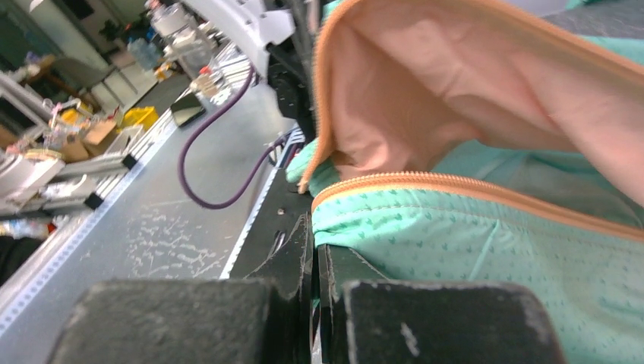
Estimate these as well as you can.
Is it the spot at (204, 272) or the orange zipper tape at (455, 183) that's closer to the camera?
orange zipper tape at (455, 183)
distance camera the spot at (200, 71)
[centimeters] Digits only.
71.7
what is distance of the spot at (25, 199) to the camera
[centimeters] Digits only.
71.3
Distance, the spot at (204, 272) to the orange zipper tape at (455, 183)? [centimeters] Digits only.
34.0
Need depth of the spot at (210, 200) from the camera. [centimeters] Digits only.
48.2
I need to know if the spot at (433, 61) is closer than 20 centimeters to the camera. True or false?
true
